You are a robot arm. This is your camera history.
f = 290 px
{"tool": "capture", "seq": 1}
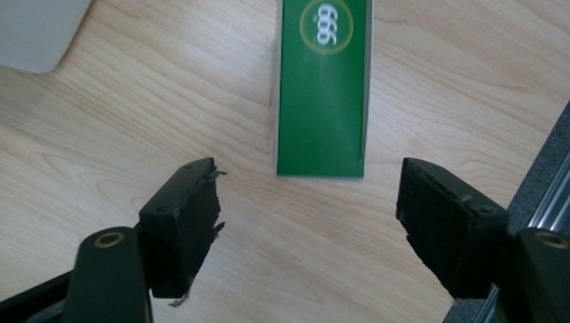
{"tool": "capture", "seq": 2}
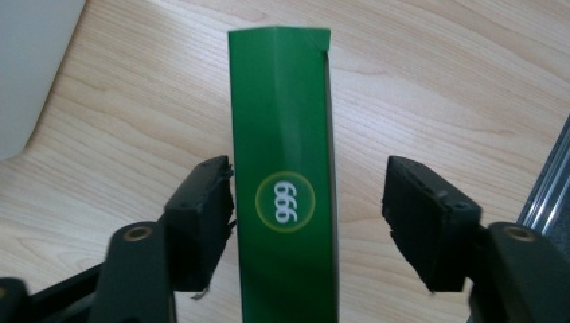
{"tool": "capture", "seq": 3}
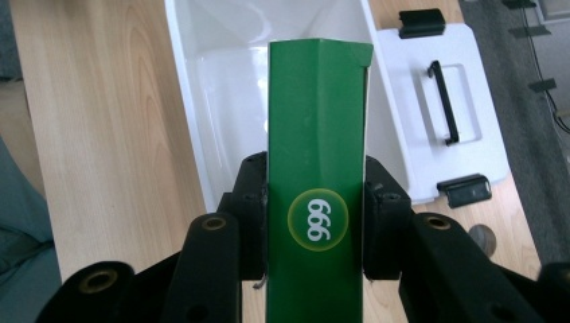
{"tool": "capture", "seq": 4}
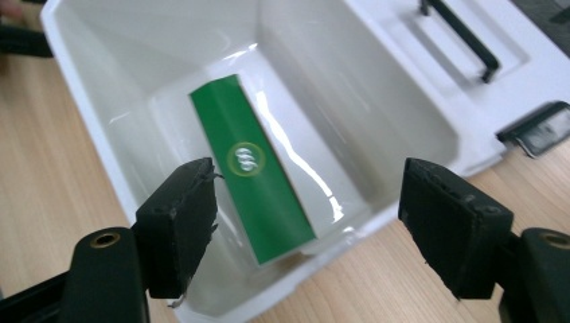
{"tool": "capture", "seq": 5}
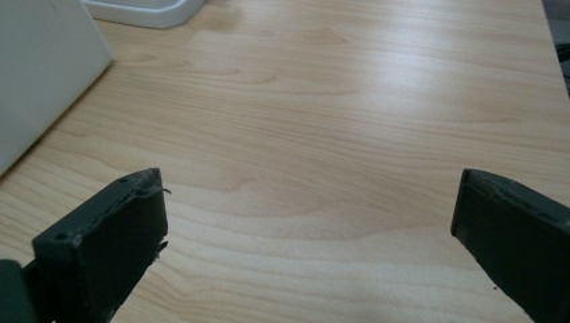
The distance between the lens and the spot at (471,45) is 10 in.
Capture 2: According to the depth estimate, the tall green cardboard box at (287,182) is 4 in from the camera.
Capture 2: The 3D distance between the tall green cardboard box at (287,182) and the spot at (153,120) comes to 6 in.
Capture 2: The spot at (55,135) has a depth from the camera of 8 in.
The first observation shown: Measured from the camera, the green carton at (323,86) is 3 in away.
